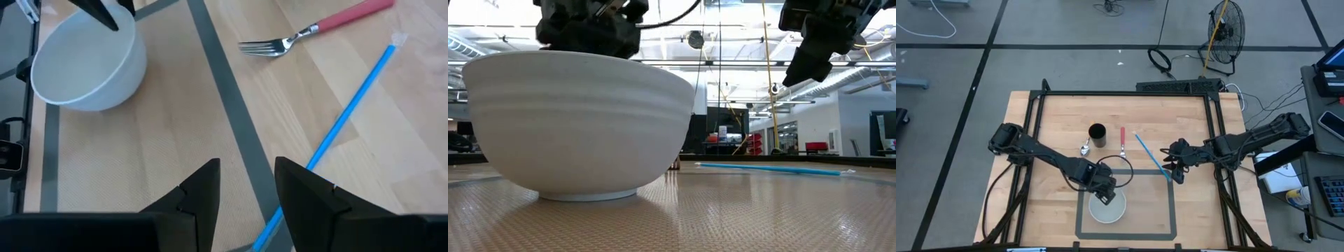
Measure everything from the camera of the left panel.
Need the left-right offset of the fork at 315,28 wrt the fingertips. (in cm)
Right 10.1 cm
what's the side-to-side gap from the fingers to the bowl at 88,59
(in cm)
Left 21.8 cm
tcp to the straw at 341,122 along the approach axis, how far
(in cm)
12.6 cm
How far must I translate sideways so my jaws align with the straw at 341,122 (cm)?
Right 11.1 cm
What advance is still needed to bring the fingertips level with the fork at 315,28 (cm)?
20.5 cm
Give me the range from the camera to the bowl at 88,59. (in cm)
34.3 cm
